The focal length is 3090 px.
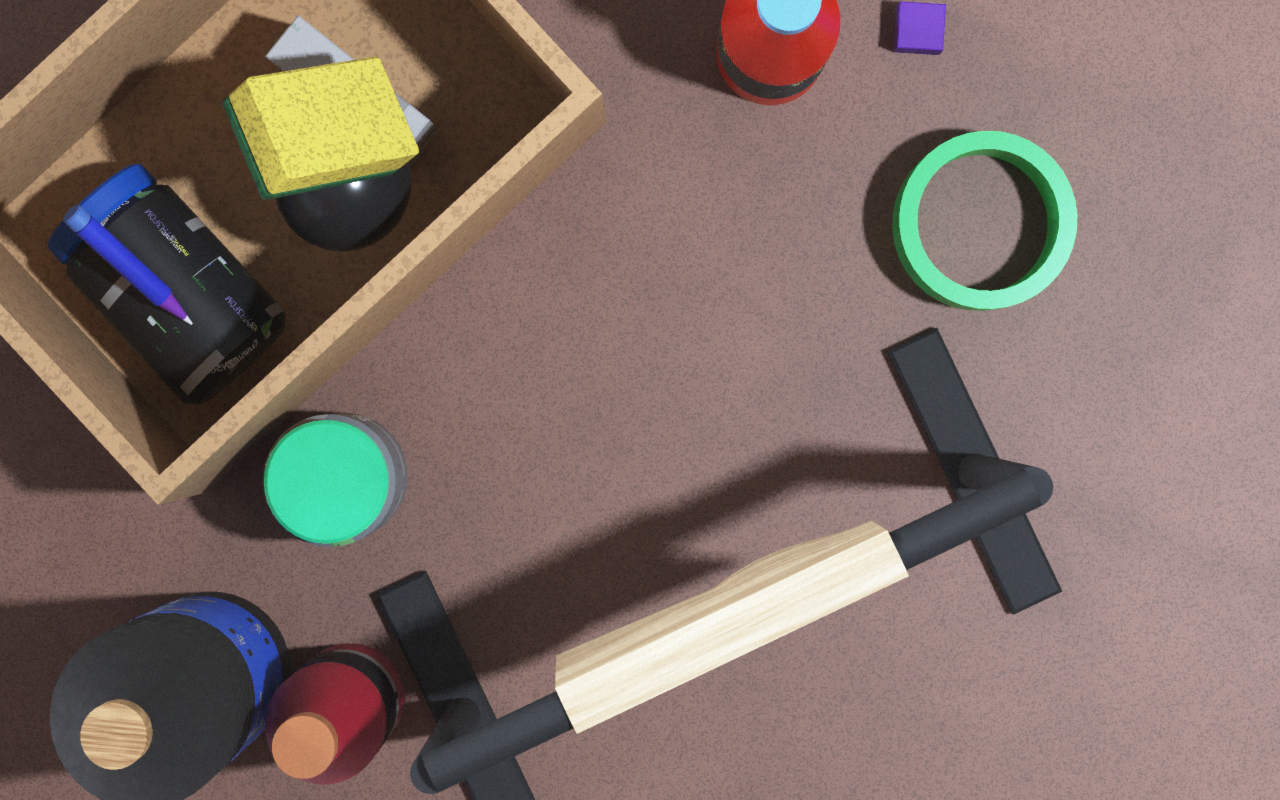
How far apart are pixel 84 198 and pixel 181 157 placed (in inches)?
2.28

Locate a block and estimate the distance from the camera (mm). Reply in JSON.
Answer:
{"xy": [919, 28], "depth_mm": 1674}

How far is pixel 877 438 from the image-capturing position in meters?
1.701

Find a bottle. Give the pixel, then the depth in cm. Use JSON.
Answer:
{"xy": [167, 697], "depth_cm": 143.0}

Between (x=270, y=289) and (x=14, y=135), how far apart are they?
0.189 metres

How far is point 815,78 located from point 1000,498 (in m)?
0.311

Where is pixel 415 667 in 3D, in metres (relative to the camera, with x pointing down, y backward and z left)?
(0.146, -1.690, 0.123)

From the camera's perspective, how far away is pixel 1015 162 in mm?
1686

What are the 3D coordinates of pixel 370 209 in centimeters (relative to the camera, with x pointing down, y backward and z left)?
(-9.7, -157.5, 13.7)

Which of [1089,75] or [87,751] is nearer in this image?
[87,751]

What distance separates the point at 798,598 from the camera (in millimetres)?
1427

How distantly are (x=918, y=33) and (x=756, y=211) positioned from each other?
13.1cm

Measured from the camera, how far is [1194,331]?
1700 millimetres

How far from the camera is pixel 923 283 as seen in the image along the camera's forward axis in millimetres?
1664

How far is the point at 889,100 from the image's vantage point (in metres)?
1.700

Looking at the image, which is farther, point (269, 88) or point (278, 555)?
point (278, 555)

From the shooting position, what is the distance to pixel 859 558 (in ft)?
4.685

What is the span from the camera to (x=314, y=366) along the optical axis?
1563mm
